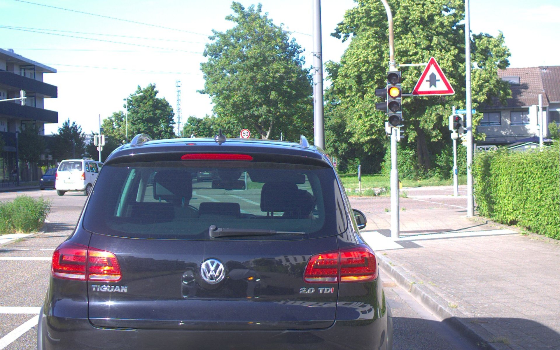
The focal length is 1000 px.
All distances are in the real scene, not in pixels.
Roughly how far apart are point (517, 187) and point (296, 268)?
52.6 ft

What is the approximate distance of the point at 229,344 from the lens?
4.67 m

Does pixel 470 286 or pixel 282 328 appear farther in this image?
pixel 470 286

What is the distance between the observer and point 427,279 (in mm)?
12491

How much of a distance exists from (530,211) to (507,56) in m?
32.1

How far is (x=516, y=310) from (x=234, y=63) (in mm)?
58818

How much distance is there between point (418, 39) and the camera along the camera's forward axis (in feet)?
161

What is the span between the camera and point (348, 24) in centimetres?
5293

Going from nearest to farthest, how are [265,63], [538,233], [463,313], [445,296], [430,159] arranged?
[463,313] < [445,296] < [538,233] < [430,159] < [265,63]

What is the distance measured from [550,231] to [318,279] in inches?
561

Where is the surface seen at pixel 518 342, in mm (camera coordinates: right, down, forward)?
(1912, 1354, 7945)

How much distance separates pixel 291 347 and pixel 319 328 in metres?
0.16

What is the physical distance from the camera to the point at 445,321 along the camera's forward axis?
1000 cm

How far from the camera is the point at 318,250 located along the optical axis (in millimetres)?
4725

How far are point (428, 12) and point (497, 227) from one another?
29460mm

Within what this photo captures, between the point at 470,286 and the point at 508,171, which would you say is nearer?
the point at 470,286

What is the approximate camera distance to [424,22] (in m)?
49.6

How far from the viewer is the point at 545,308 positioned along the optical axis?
9.75m

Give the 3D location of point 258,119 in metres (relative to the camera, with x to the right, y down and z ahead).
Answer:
(-1.33, -3.55, 69.04)

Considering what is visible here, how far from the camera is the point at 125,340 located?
469cm

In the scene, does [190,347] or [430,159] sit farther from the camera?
[430,159]

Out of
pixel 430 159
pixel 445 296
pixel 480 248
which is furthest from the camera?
pixel 430 159

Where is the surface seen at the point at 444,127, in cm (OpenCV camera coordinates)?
(813, -214, 4898)
